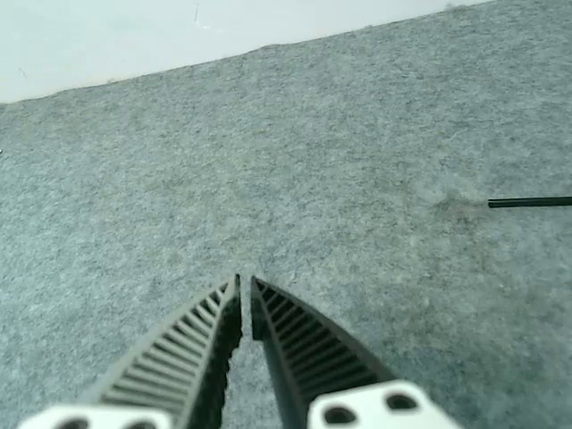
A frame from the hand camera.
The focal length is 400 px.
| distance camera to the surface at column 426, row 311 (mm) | 215 |
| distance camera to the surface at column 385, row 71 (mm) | 363 |
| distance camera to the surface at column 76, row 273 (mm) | 296 |
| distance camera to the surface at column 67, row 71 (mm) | 477 |
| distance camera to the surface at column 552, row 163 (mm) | 257 |
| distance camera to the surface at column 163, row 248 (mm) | 290 |
